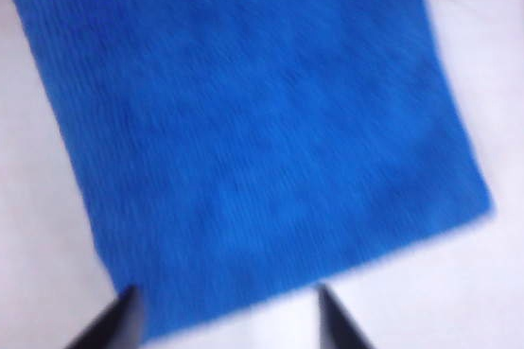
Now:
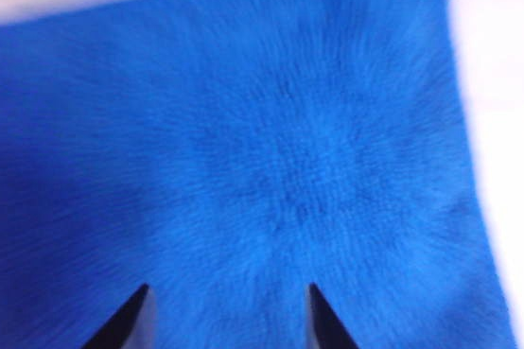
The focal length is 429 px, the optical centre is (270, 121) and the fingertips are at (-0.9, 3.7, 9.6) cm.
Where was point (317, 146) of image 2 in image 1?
[318, 21]
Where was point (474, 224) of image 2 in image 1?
[436, 78]
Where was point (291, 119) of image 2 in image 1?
[298, 0]
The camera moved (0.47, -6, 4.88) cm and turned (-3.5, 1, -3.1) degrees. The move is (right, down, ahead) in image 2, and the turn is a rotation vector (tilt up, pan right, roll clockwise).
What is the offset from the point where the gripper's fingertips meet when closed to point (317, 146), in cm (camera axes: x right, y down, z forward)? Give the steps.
In image 1: (318, 21)
Lens distortion: small
Corrected for the turn = (318, 21) rotated by (3.5, -1, 3.1) degrees = (317, -4)
Disparity in y = -4 - 146 = -150 px
Pixels from centre = -4 - 121 = -125 px
Depth = (focal length * move down - pixels from centre * move ahead) / disparity = (429 * (-6) - (-125) * 4.88) / (-150) = (-2574 - (-610)) / (-150) = -1964 / (-150) = 13.1 cm
Right of the camera = (x - centre x) * depth / focal length = (317 - 270) * 13.1 / 429 = 1.4 cm
Down from the camera = (y - centre y) * depth / focal length = (146 - 121) * 13.1 / 429 = 0.8 cm
From the fingertips = (right, down, depth) - fingertips = (1.4, 0.8, 13.1) - (-0.9, 3.7, 9.6) = (2.3, -2.9, 3.5) cm
If I closed now, would that point be between the fingertips? no
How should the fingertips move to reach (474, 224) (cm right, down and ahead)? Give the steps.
In image 1: (436, 78)
Lens distortion: small
Corrected for the turn = (436, 78) rotated by (3.5, -1, 3.1) degrees = (431, 61)
Disparity in y = 61 - 224 = -163 px
Pixels from centre = 61 - 121 = -60 px
Depth = (focal length * move down - pixels from centre * move ahead) / disparity = (429 * (-6) - (-60) * 4.88) / (-163) = (-2574 - (-292.8)) / (-163) = -2281.2 / (-163) = 14.0 cm
Right of the camera = (x - centre x) * depth / focal length = (474 - 270) * 14.0 / 429 = 6.7 cm
Down from the camera = (y - centre y) * depth / focal length = (224 - 121) * 14.0 / 429 = 3.4 cm
From the fingertips = (right, down, depth) - fingertips = (6.7, 3.4, 14.0) - (-0.9, 3.7, 9.6) = (7.6, -0.3, 4.4) cm
If I closed now, would that point be between the fingertips? no
